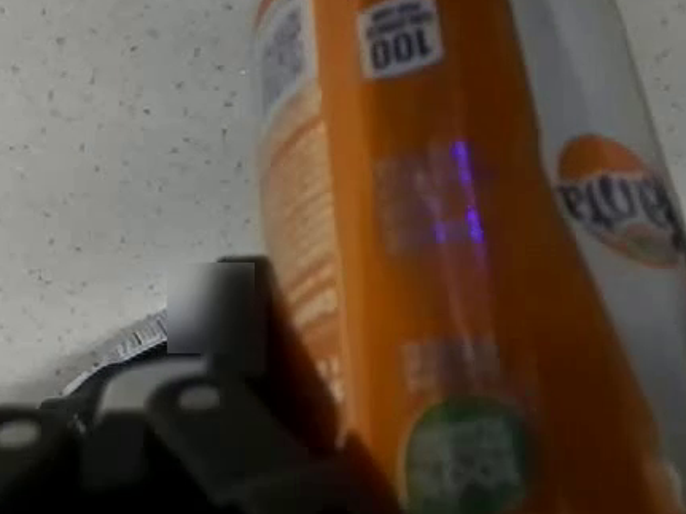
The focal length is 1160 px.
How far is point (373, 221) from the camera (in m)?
0.140
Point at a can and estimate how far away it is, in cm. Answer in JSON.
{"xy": [489, 290], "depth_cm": 12.9}
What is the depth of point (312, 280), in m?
0.143
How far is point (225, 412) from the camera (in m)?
0.118
